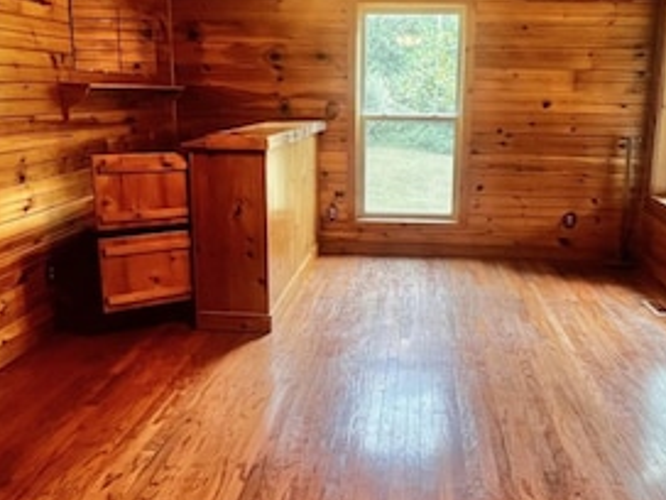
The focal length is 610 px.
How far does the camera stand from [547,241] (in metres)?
5.09

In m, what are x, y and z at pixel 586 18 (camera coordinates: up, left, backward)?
(1.86, -2.04, -4.59)

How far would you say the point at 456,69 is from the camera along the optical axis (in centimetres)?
490

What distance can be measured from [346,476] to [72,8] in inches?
122

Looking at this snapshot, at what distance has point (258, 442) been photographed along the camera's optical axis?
2.54 m

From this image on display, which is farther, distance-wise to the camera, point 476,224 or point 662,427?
point 476,224

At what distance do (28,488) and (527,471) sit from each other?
1.79 meters

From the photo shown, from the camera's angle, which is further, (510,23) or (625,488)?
(510,23)

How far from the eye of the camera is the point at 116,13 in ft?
13.8

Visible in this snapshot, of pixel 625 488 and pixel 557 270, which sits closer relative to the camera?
pixel 625 488

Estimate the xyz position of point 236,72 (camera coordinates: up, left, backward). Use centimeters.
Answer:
(150, 77, -507)

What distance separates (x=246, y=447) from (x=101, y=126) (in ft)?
8.41

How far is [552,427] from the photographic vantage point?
2558mm

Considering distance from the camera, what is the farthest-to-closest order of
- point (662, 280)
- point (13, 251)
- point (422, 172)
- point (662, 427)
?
point (422, 172) → point (662, 280) → point (13, 251) → point (662, 427)

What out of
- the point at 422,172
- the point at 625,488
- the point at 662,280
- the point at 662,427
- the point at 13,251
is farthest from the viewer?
the point at 422,172

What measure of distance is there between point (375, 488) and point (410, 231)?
3257 mm

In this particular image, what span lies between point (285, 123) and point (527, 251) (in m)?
2.32

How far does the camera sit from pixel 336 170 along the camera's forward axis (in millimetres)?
5220

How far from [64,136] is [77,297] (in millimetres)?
972

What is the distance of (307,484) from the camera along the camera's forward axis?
2259mm

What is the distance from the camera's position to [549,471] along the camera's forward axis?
2.26 m

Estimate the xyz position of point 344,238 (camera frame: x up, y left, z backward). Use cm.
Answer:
(12, -13, -538)

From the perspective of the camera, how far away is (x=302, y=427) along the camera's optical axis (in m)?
2.63
